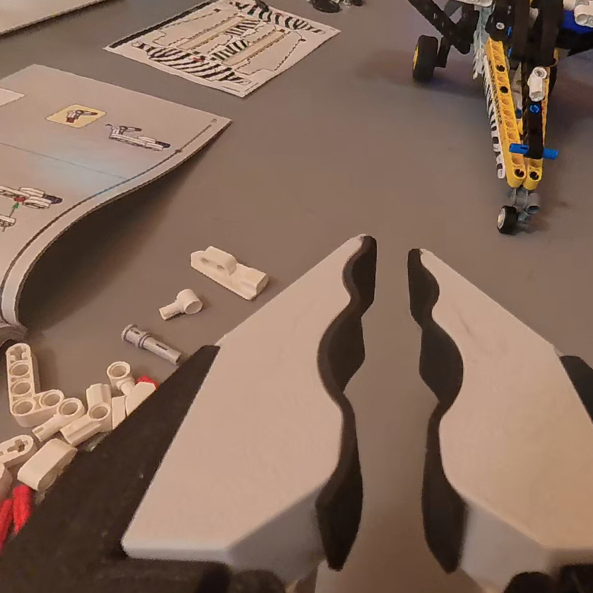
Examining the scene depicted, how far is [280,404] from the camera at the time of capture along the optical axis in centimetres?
8.6

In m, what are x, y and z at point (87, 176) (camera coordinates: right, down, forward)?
(-0.089, -0.054, 0.267)

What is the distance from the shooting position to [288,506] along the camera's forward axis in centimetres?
7.0

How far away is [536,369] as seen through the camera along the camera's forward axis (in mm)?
85

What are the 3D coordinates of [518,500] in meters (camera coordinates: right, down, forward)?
(0.029, 0.027, 0.065)

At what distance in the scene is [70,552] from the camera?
0.070 meters

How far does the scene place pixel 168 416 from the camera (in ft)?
0.287

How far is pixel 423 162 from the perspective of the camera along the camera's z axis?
0.321 meters

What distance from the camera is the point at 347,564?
0.168m

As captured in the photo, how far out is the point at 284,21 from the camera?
44.3cm

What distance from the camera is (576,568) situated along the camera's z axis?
0.057 metres
